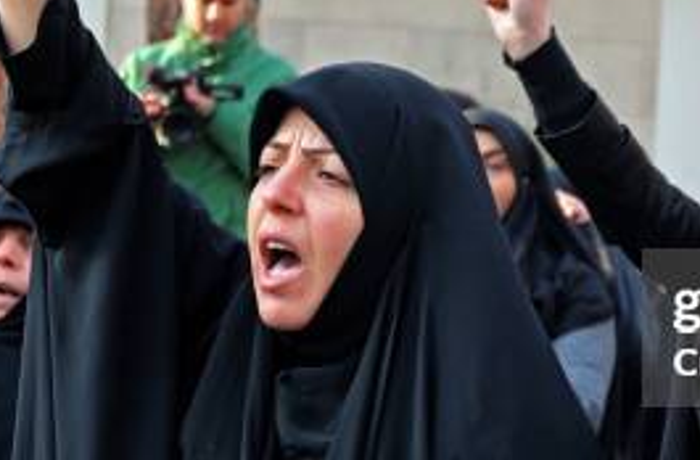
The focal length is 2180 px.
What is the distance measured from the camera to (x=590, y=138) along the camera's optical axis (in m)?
3.13

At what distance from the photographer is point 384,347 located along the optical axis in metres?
2.40

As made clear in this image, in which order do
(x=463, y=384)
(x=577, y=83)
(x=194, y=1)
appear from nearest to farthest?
(x=463, y=384), (x=577, y=83), (x=194, y=1)

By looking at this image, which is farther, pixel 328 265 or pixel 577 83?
pixel 577 83

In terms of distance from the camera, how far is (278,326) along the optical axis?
2419mm

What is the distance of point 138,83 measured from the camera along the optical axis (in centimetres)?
484

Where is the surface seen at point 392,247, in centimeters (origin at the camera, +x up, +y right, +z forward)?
(-2, 5, 244)

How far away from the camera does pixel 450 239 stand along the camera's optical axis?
2.43 meters

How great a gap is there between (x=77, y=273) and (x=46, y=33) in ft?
0.96

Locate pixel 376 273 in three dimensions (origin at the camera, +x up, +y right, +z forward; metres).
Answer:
(-0.05, 0.03, 2.43)

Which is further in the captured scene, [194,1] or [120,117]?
[194,1]

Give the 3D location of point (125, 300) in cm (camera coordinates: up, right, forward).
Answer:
(-8, -25, 251)

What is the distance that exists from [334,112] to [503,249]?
245 mm

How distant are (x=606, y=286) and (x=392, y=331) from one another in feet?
5.52

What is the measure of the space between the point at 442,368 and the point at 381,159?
0.81 ft

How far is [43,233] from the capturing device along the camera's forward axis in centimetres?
255

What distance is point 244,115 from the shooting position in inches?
186

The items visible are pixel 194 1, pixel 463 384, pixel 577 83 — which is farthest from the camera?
pixel 194 1

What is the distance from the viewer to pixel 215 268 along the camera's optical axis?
2663 millimetres

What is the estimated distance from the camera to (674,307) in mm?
3292

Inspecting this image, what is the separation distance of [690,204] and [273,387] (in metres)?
1.02

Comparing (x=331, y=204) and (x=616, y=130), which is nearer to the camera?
(x=331, y=204)

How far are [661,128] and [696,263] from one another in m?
8.14
